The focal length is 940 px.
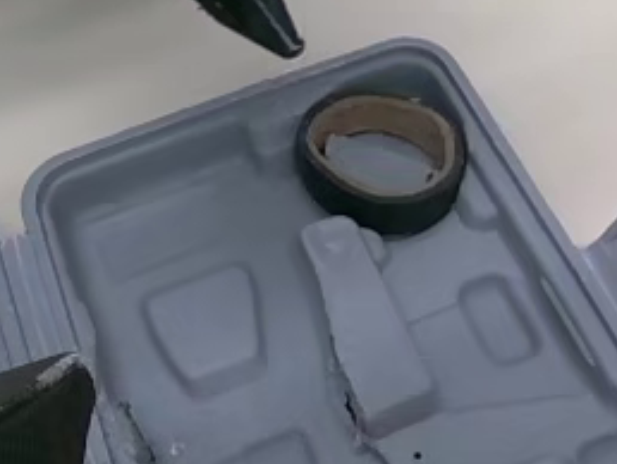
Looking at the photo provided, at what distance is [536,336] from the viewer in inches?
8.77

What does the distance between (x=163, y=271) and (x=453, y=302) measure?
0.074 m

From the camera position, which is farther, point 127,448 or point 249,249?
point 249,249

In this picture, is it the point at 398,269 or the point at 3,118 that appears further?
the point at 3,118

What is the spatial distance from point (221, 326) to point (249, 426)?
27 millimetres

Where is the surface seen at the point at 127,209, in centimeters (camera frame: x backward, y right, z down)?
(-25.4, -4.8, -0.5)

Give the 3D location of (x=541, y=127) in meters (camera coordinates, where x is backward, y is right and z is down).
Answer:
(-0.266, 0.066, -0.029)

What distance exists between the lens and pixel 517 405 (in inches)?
8.35

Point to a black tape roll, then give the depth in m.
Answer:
[386,159], 0.249 m

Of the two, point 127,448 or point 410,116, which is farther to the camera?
point 410,116

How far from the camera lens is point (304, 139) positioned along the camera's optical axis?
0.246 metres

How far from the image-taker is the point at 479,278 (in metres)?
0.231

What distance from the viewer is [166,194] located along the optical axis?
0.839ft

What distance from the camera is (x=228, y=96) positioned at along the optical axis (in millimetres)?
250

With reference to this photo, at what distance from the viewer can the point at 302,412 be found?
220 mm

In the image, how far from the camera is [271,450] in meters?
0.215

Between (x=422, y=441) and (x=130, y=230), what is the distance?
9.7 cm

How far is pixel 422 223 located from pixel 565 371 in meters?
0.052
